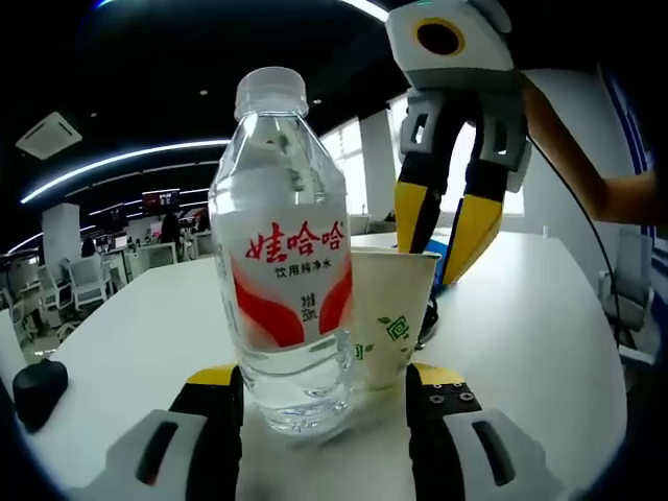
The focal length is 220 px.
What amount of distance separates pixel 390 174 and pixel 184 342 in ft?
10.286

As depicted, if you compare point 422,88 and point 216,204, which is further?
point 422,88

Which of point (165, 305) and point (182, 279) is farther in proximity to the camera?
point (182, 279)

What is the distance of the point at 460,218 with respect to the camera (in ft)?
0.346

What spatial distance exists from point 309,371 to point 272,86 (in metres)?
0.115

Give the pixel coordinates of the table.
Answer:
[521, 324]

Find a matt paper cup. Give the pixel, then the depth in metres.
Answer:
[392, 317], 0.114 metres

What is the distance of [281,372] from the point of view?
7.5 cm

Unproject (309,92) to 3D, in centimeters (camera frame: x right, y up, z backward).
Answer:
(-32.7, 256.8, -259.5)

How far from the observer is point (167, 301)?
0.322m

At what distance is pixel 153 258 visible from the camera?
2155 millimetres

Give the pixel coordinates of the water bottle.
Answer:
[281,261]

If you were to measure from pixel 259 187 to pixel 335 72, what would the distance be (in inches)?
128.97

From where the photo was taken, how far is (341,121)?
352.2 cm

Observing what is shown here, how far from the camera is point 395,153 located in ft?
8.967

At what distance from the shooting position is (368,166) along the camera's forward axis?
3.161 metres

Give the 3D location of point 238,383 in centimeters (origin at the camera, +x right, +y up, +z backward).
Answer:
(-4.5, -5.8, -8.8)

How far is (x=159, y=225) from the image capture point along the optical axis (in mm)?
2397

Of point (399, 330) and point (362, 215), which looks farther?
point (362, 215)

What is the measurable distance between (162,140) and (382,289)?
4.443 meters
